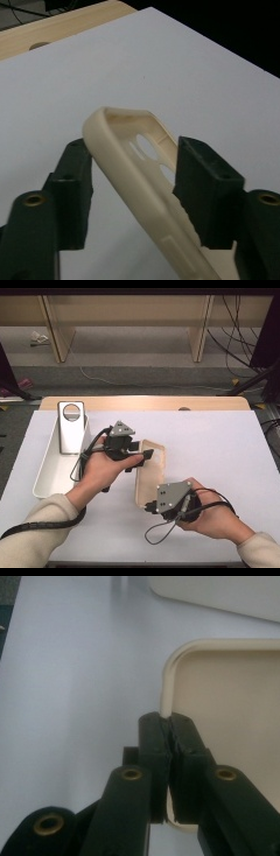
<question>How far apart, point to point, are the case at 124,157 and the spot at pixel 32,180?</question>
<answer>17.9 centimeters</answer>
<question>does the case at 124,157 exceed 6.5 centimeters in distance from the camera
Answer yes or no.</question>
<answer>Yes</answer>
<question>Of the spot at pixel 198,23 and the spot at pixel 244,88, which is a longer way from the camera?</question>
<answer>The spot at pixel 198,23</answer>
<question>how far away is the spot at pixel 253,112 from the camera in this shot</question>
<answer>36.2 centimeters</answer>
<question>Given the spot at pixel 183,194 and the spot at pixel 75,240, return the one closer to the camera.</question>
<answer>The spot at pixel 75,240</answer>
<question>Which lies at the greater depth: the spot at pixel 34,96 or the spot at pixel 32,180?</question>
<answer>The spot at pixel 34,96</answer>
